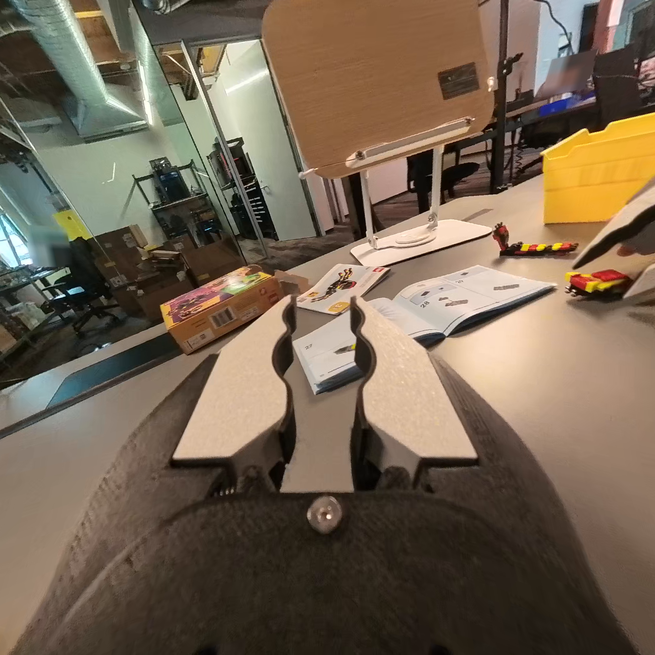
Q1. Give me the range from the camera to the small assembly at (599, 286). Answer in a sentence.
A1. The picture puts the small assembly at (599, 286) at a depth of 23.7 centimeters.

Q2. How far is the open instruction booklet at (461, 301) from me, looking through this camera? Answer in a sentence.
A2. The depth at the open instruction booklet at (461, 301) is 29.0 centimeters.

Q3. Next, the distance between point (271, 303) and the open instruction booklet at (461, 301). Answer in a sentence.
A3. A straight line from point (271, 303) to the open instruction booklet at (461, 301) would be 26.0 centimeters long.

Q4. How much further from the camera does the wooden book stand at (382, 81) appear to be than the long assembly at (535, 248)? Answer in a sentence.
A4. The distance from the camera to the wooden book stand at (382, 81) exceeds that to the long assembly at (535, 248) by 6.7 centimeters.

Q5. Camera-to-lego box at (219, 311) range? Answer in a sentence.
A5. Relative to the camera, the lego box at (219, 311) sits at a depth of 37.8 centimeters.

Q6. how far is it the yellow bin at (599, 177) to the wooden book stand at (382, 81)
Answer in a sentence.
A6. As the crow flies, the yellow bin at (599, 177) to the wooden book stand at (382, 81) is 33.0 centimeters.

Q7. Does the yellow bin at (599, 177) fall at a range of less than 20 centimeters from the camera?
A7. no

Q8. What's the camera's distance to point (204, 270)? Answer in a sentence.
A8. Point (204, 270) is at a depth of 261.5 centimeters.

